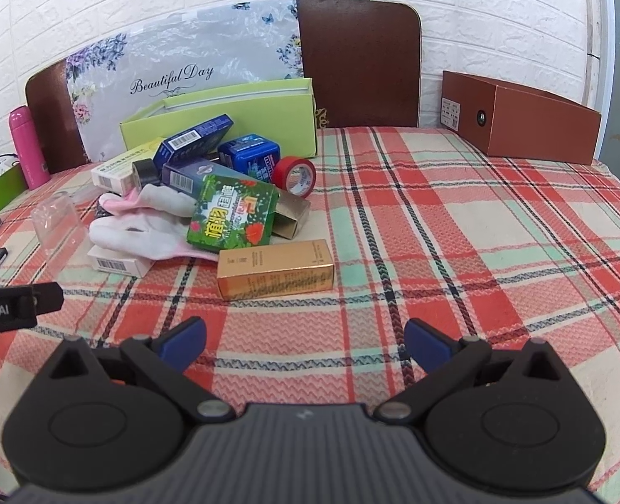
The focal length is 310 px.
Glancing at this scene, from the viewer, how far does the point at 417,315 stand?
7.63 inches

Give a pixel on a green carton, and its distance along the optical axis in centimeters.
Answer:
(232, 214), 23.6 centimeters

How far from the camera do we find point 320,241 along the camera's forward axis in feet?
0.743

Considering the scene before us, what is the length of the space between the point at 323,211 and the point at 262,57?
0.327 meters

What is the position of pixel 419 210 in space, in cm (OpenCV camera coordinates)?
(11.0, -4.1, 29.5)

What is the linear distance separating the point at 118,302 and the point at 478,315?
0.269m

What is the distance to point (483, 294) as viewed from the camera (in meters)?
0.202

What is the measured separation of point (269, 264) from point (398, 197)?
176 mm

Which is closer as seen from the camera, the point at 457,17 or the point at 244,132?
the point at 244,132

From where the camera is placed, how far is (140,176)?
24.9 centimetres

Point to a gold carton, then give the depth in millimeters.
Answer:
[276, 270], 204 millimeters

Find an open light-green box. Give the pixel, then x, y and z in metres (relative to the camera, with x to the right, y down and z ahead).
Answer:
[275, 114], at (-0.042, -0.169, 0.352)

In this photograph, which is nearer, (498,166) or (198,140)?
(198,140)

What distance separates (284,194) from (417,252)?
128 millimetres

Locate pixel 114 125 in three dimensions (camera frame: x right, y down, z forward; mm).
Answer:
(-390, -249, 488)

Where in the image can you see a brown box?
[523,117]

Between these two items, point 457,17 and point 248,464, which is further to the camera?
point 457,17

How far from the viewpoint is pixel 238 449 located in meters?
0.045

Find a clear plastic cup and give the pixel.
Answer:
[60, 225]

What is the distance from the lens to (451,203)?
304 mm

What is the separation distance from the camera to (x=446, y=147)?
0.409 meters

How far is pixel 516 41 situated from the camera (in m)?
0.411
